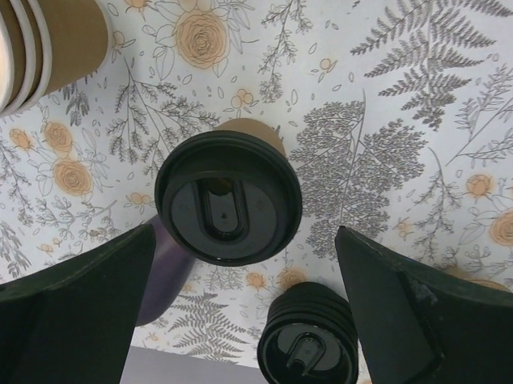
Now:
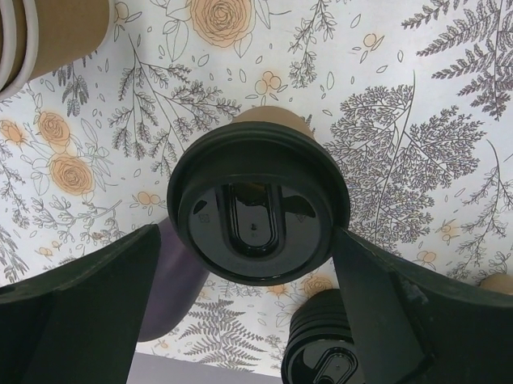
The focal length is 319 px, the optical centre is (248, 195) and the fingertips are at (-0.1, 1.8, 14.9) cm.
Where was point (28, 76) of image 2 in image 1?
[42, 93]
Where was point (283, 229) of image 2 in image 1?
[247, 217]
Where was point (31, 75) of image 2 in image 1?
[45, 92]
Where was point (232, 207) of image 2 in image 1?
[206, 199]
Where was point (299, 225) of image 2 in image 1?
[259, 213]
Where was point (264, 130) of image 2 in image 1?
[232, 137]
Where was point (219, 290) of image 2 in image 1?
[204, 284]
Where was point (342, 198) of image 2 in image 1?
[295, 194]
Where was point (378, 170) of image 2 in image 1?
[339, 173]
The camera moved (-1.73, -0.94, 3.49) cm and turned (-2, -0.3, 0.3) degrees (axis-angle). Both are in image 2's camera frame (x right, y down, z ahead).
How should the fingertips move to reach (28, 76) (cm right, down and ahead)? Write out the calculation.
Same point in image 1: (42, 93)
Lens distortion: small
With the camera's turn undone = (42, 93) rotated by (2, 0.3, -0.3) degrees = (41, 82)
Disparity in x = 41 - 28 = 13 px
Pixels from centre = 41 - 248 = -207 px
Depth = (focal length * move right - pixels from centre * move ahead) / disparity = (319 * (-1.73) - (-207) * 3.49) / 13 = (-551.87 - (-722.43)) / 13 = 170.56 / 13 = 13.1 cm
Right of the camera: about -9.2 cm
Down from the camera: about -5.0 cm
Offset = (right, down, depth) - fingertips = (-9.2, -5.0, 13.1) - (-0.1, 1.8, 14.9) = (-9.1, -6.8, -1.8) cm
Is that point where the fingertips would close? no
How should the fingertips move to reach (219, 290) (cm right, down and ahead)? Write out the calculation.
Same point in image 1: (204, 284)
Lens distortion: small
With the camera's turn undone = (204, 284) rotated by (2, 0.3, -0.3) degrees = (207, 272)
Disparity in y = 272 - 290 = -18 px
Pixels from centre = 272 - 195 = 77 px
Depth = (focal length * move down - pixels from centre * move ahead) / disparity = (319 * (-0.94) - 77 * 3.49) / (-18) = (-299.86 - 268.73) / (-18) = -568.59 / (-18) = 31.6 cm
Right of the camera = (x - centre x) * depth / focal length = (219 - 248) * 31.6 / 319 = -2.9 cm
Down from the camera = (y - centre y) * depth / focal length = (290 - 195) * 31.6 / 319 = 9.4 cm
Offset = (right, down, depth) - fingertips = (-2.9, 9.4, 31.6) - (-0.1, 1.8, 14.9) = (-2.8, 7.6, 16.7) cm
Is that point where the fingertips would close? no
